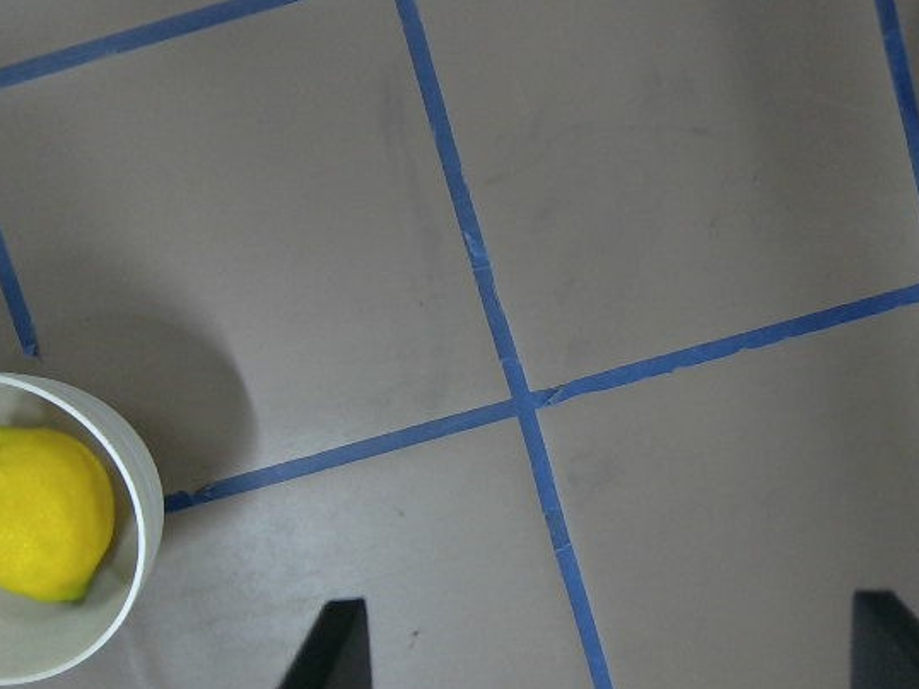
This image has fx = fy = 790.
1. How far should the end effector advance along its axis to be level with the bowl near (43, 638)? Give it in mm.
220 mm
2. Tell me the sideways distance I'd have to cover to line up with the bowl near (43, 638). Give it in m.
0.266 m left
